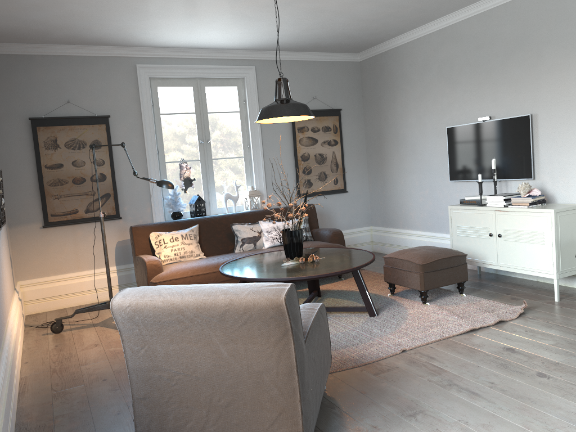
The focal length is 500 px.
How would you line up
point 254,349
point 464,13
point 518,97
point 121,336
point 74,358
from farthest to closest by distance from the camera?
point 464,13
point 518,97
point 74,358
point 121,336
point 254,349

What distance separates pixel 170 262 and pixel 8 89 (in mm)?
2398

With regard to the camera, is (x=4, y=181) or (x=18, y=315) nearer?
(x=18, y=315)

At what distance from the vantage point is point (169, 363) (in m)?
2.15

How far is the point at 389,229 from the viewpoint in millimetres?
6714

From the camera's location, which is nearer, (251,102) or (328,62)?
(251,102)

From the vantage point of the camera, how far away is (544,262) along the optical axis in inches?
162

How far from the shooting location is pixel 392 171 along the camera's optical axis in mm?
6531

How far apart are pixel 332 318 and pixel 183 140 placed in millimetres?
2962

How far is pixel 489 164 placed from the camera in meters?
5.08

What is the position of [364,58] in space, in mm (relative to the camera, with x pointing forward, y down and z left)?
(6773, -2091, -1035)

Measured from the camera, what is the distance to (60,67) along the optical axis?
5.22 metres

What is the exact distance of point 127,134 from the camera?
5.55m

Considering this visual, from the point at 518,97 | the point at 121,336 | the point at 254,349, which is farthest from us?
the point at 518,97

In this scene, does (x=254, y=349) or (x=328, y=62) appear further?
(x=328, y=62)

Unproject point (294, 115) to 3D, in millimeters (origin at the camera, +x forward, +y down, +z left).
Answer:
(3864, -757, -50)

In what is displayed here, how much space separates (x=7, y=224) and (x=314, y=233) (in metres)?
3.17

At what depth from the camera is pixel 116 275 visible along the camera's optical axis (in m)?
5.53

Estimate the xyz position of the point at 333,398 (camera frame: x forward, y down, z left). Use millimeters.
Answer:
(2711, 1010, -249)

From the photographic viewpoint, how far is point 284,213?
5.78 m

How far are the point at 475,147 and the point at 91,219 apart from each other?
4.15 metres

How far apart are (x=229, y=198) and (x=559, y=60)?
3.63m

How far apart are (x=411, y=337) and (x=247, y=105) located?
3.73 m
